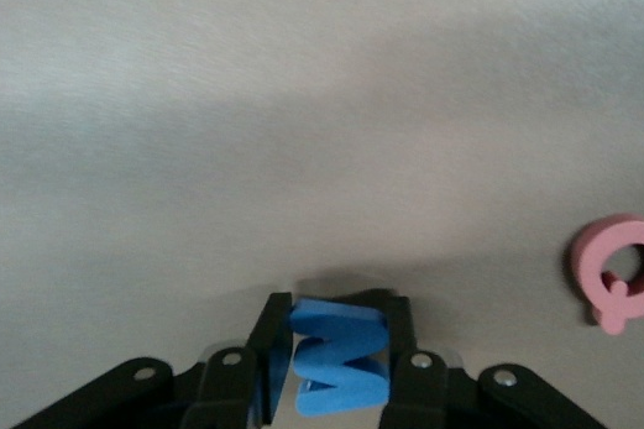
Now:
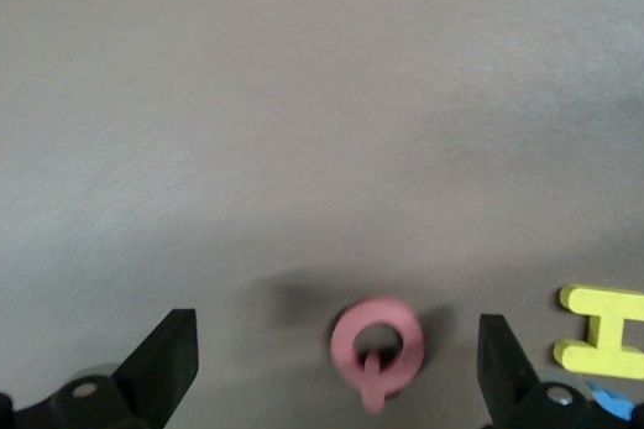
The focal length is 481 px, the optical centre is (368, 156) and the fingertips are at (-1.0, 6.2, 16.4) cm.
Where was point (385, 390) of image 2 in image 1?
[629, 314]
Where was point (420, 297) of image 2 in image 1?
out of view
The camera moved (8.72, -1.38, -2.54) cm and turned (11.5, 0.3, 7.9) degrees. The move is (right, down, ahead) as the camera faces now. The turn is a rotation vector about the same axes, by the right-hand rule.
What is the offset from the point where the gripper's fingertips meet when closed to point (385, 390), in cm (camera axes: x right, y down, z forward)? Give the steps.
Match in image 1: (629, 314)
Lens distortion: small
Without the rotation = (629, 314) rotated by (-11.5, -0.3, -7.9) degrees = (675, 387)
Disparity in x = 675 − 385 = 290 px
Pixels from centre = 675 − 368 = 307 px
Depth = (focal length × move right − pixels from centre × move ahead) ÷ disparity = (481 × 8.72 − 307 × (-2.54)) ÷ 290 = (4194.32 − (-779.78)) ÷ 290 = 4974.1 ÷ 290 = 17.2 cm
Right of the camera = (x − centre x) × depth ÷ focal length = (385 − 368) × 17.2 ÷ 481 = 0.6 cm
Down from the camera = (y − centre y) × depth ÷ focal length = (390 − 156) × 17.2 ÷ 481 = 8.4 cm
Offset = (right, down, depth) − fingertips = (0.6, 8.4, 17.2) − (-1.0, 6.2, 16.4) = (1.6, 2.2, 0.8) cm
Between the fingers? no
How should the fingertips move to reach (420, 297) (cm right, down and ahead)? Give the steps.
Match in image 1: out of view, so can't triangulate
Estimated depth ≈ 17.4 cm
Right of the camera = (x − centre x) × depth ÷ focal length = (420 − 368) × 17.4 ÷ 481 = 1.9 cm
Down from the camera = (y − centre y) × depth ÷ focal length = (297 − 156) × 17.4 ÷ 481 = 5.1 cm
Offset = (right, down, depth) − fingertips = (1.9, 5.1, 17.4) − (-1.0, 6.2, 16.4) = (2.9, -1.1, 1.0) cm
Between the fingers? maybe
